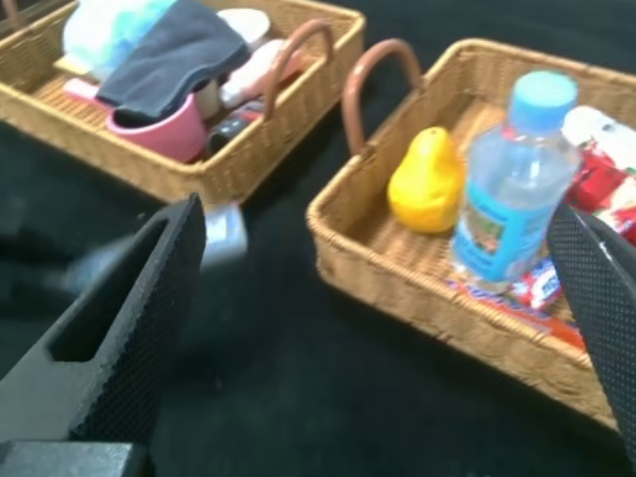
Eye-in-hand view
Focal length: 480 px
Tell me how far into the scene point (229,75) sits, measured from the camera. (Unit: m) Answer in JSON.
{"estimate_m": 0.557}
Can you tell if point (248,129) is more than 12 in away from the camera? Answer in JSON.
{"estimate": true}
